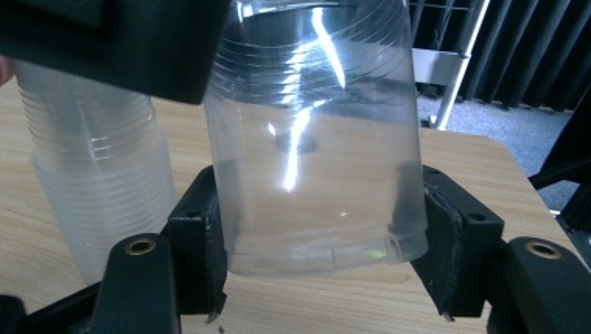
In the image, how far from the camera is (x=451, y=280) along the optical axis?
75mm

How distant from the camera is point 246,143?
2.95 inches

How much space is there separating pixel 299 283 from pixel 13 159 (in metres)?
0.311

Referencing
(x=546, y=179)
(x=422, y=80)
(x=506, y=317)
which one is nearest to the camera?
(x=506, y=317)

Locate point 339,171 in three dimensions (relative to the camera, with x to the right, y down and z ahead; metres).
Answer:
(0.010, 0.001, 0.075)

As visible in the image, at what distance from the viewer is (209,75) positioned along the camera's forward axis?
6.0 cm

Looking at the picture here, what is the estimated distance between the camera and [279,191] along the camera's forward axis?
74 mm

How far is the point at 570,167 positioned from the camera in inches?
43.96

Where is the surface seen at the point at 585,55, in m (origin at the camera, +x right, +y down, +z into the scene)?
(1.517, -0.587, 1.824)

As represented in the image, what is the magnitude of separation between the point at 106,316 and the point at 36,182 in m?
0.327

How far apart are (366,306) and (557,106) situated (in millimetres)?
2354

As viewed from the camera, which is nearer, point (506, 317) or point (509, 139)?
point (506, 317)

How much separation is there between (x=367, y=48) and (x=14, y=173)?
1.205ft

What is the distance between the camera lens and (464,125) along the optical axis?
1811 millimetres

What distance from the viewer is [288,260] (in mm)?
72

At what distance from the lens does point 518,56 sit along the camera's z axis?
1891 millimetres

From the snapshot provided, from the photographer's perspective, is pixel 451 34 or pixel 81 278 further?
pixel 451 34

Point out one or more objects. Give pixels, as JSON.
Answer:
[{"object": "clear cup", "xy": [313, 132]}]
